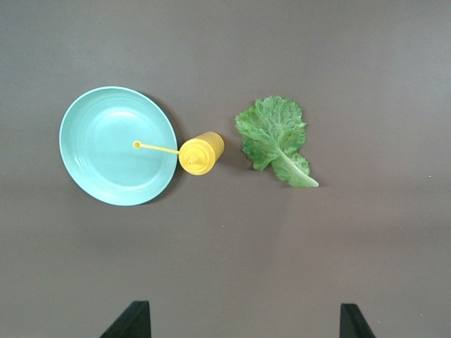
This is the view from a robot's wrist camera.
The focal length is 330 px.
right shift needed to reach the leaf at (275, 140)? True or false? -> true
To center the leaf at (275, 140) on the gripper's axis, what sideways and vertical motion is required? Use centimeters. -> Move 2.4 cm to the right and 10.2 cm up.
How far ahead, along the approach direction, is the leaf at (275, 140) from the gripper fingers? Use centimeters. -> Still 38.7 cm.
